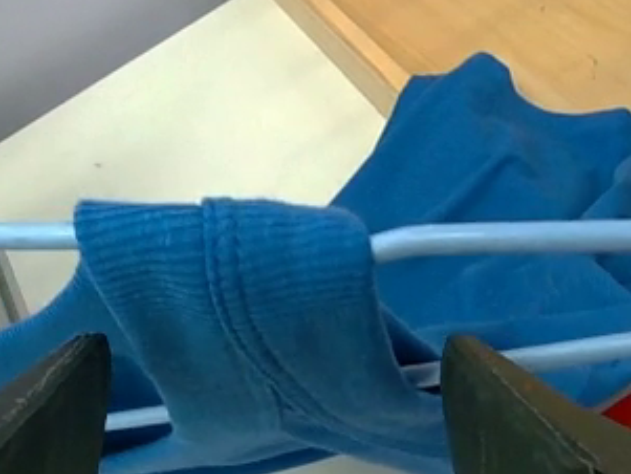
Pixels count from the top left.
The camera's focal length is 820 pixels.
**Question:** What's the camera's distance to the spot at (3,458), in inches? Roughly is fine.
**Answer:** 4in

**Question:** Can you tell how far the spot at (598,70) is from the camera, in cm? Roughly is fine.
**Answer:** 56cm

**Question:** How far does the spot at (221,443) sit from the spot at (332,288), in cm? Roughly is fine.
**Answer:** 6cm

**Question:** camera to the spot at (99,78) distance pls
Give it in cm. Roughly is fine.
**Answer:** 79cm

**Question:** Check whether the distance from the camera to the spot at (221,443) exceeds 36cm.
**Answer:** no

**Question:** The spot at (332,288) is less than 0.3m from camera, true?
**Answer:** yes

